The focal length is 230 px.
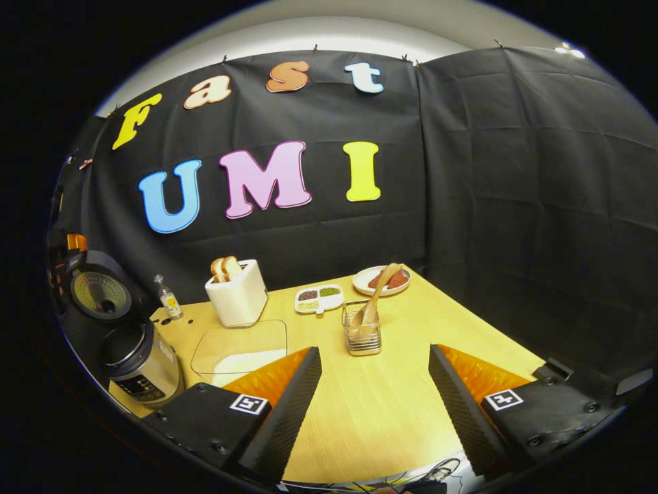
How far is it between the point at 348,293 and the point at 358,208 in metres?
0.468

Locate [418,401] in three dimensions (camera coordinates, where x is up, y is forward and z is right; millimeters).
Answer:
(-304, 265, 136)

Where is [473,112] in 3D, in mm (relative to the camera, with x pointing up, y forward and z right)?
(801, 729, 678)

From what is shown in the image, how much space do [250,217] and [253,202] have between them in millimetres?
73

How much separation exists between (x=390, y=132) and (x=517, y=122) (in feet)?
2.157

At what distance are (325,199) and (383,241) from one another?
373 millimetres

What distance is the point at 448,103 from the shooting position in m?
0.835

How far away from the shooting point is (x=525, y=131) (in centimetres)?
52.0

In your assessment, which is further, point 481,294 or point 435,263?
point 435,263

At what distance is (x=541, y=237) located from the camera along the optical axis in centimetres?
56.7

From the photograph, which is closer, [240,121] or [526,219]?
[526,219]

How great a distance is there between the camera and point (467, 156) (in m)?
0.830

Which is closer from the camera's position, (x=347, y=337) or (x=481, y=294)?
(x=347, y=337)

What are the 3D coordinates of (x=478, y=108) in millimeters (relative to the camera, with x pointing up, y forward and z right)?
(827, 695, 694)

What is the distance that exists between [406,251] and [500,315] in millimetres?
636

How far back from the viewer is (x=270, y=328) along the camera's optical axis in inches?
22.91

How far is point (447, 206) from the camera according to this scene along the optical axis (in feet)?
3.274

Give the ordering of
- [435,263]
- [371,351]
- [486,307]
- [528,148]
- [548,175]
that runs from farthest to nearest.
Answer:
[435,263], [486,307], [528,148], [548,175], [371,351]

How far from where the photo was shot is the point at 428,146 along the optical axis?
3.289 ft

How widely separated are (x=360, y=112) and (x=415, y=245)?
0.861m

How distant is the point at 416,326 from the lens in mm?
480

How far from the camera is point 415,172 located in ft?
3.418

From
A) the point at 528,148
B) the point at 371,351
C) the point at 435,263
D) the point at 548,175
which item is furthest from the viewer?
the point at 435,263
